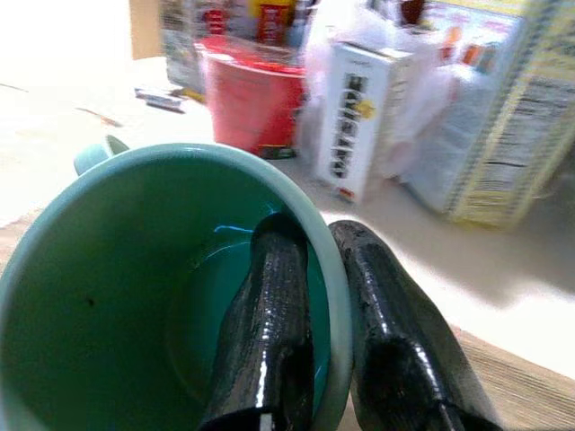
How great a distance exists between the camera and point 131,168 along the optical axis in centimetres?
7.4

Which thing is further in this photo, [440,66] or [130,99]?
[130,99]

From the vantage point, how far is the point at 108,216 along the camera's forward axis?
83 mm

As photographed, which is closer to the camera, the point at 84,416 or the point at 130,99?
the point at 84,416

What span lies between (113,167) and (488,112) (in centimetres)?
23.6

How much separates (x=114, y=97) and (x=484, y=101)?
0.351 m

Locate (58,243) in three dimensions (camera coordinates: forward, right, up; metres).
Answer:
(0.076, -0.048, -0.007)

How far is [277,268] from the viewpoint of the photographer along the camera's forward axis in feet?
0.200

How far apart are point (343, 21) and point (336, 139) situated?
0.076 meters

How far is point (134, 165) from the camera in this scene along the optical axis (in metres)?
0.073

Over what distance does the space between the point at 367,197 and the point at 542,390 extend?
0.525 feet

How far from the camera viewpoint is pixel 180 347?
0.114m

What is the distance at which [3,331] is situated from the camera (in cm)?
6.7

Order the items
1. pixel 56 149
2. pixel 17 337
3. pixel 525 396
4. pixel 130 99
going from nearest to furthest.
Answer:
pixel 17 337 → pixel 525 396 → pixel 56 149 → pixel 130 99

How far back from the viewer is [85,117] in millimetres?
335

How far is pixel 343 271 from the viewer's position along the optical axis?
0.062 m

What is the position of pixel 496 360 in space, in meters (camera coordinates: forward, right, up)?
(0.176, 0.102, -0.073)

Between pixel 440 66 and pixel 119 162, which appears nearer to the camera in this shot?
pixel 119 162

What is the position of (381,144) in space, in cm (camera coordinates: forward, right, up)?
(25.2, 6.5, 4.7)

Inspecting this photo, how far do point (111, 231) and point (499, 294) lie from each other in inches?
8.67

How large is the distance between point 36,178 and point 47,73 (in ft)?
0.767

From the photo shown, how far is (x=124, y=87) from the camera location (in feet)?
1.366

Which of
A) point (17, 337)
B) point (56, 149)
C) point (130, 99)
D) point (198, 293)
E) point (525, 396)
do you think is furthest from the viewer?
point (130, 99)
